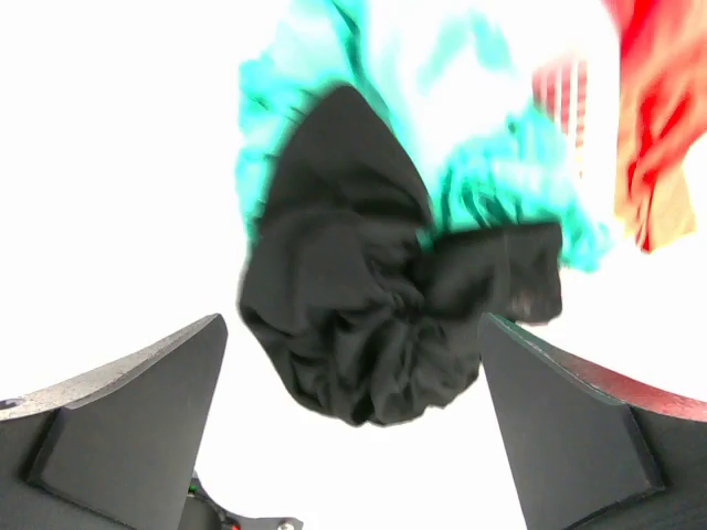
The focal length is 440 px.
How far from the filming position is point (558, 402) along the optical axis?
9.2 cm

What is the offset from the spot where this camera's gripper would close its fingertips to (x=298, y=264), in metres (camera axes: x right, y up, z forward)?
(-0.031, 0.021, 0.100)

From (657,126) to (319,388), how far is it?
0.350 meters

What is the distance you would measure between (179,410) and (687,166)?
1.582 feet

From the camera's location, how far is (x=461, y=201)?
0.934 feet

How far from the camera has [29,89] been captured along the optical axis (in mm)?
345

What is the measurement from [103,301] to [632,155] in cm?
46.5

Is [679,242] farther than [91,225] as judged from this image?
Yes

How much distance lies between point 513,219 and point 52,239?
0.362 meters

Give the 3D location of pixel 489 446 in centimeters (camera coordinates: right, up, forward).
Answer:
(12.6, -16.5, 40.7)

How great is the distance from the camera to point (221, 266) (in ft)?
1.133

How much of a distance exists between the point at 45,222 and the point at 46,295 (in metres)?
0.061

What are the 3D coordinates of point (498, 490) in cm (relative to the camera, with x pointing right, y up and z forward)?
(13.6, -21.0, 41.1)

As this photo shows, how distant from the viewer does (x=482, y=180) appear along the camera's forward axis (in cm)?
27.7

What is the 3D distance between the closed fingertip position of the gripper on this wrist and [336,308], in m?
0.127

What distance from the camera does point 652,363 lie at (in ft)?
1.376

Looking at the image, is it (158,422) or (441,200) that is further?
(441,200)

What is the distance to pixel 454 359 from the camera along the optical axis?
1.005 feet

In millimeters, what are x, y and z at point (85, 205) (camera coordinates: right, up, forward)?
(-224, 55, 356)

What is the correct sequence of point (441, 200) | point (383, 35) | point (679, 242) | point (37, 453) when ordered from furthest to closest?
1. point (679, 242)
2. point (441, 200)
3. point (383, 35)
4. point (37, 453)

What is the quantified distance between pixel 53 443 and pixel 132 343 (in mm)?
336

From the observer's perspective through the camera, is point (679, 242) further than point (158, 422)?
Yes

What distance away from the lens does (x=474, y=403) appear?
15.72 inches

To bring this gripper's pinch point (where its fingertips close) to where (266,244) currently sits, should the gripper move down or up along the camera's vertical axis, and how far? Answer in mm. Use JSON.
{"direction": "up", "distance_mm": 34}

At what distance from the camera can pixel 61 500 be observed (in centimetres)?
6.9

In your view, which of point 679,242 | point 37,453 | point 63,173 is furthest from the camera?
point 679,242

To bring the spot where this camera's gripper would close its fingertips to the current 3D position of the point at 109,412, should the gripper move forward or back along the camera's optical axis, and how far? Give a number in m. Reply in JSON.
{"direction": "back", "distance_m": 0.069}
